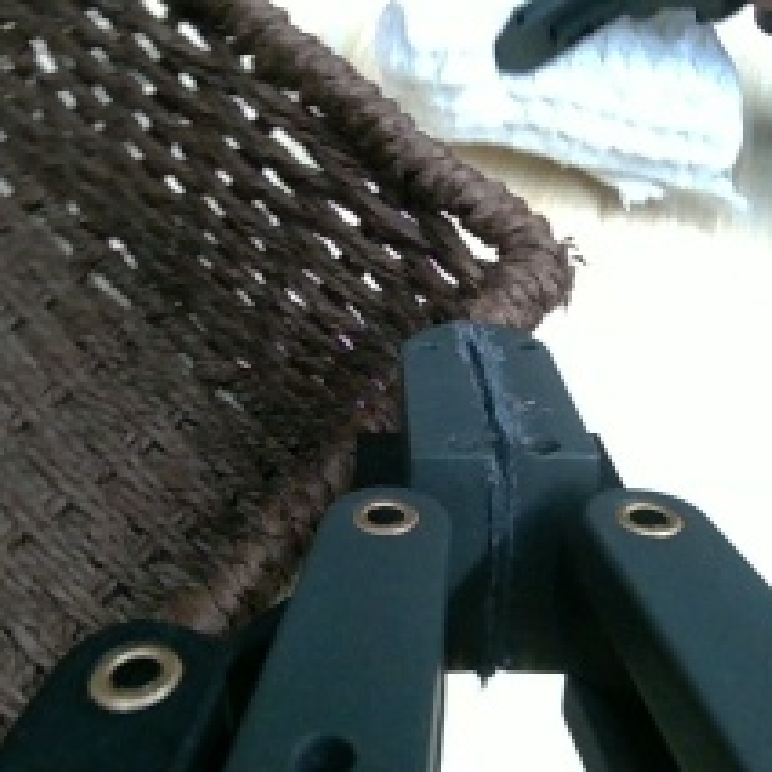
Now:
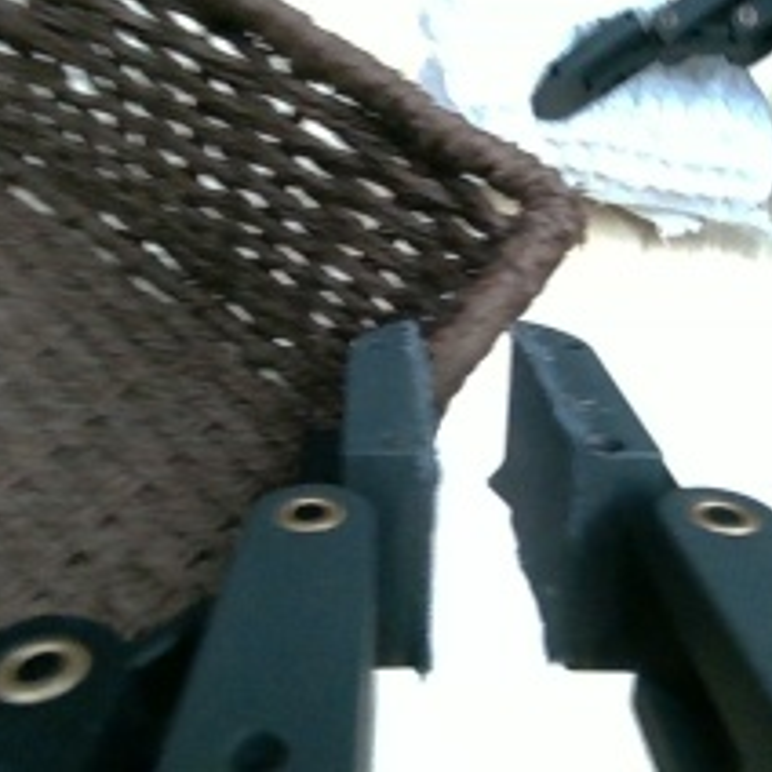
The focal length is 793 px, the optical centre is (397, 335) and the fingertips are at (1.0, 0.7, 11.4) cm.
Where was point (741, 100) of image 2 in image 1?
[708, 61]
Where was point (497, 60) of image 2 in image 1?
[461, 2]
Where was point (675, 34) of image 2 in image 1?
out of view
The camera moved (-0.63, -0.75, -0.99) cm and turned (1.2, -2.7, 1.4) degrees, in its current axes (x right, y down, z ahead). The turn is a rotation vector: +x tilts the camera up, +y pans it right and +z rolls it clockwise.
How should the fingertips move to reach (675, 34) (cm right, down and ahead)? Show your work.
Match in image 1: out of view, so can't triangulate
Estimated depth: about 24.2 cm
Right of the camera: about 8.6 cm
Down from the camera: about -9.3 cm
From the fingertips = (right, down, depth) - fingertips = (8.6, -9.3, 24.2) - (1.0, 0.7, 11.4) = (7.6, -10.0, 12.8) cm
Between the fingers? no
